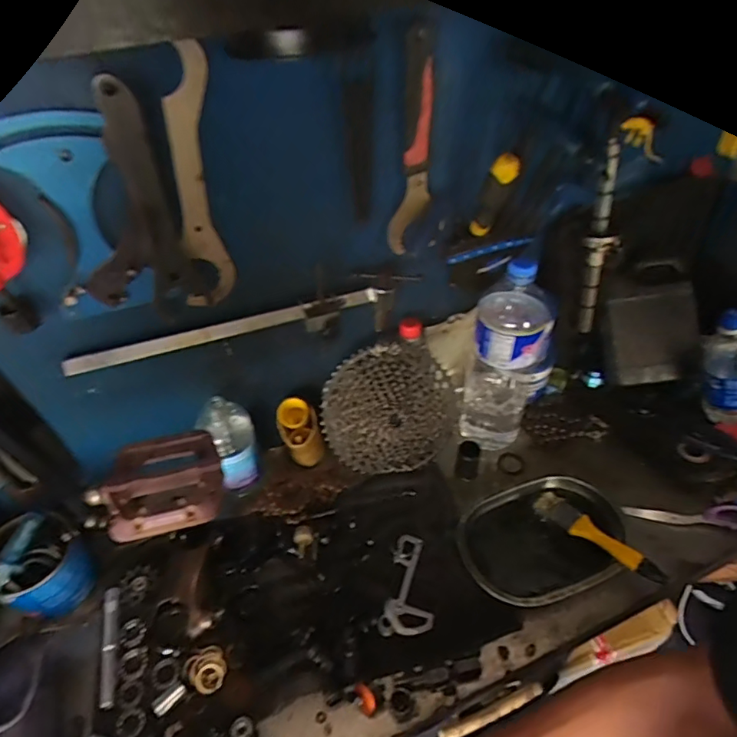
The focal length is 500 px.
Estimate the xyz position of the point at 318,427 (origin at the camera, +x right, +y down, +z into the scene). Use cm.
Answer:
(-7.2, 8.5, 73.0)

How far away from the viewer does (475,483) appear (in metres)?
0.746

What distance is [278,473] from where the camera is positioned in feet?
2.436

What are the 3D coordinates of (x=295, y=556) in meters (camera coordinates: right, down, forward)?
(-0.094, 0.245, 0.653)

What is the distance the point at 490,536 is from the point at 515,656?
141mm

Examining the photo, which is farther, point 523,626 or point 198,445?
point 523,626

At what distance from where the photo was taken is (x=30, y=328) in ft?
1.644

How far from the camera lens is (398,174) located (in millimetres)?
600

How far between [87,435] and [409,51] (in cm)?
59.0

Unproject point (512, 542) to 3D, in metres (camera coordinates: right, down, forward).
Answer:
(0.187, 0.226, 0.651)

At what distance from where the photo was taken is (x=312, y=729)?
52.2 cm

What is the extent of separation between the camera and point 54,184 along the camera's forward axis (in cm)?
45.4

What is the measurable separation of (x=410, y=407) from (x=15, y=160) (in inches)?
20.01

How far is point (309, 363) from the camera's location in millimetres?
709

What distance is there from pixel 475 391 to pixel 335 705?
18.49 inches

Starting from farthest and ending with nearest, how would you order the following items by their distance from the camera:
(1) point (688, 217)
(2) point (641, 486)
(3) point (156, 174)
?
1. (1) point (688, 217)
2. (2) point (641, 486)
3. (3) point (156, 174)

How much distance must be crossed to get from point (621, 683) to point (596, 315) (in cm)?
53.4

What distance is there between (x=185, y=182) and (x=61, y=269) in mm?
149

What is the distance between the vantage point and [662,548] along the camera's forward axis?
640mm

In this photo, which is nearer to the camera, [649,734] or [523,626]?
[649,734]

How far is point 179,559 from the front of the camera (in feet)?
2.019

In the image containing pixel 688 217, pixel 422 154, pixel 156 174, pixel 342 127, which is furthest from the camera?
pixel 688 217

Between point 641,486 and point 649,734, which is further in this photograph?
point 641,486
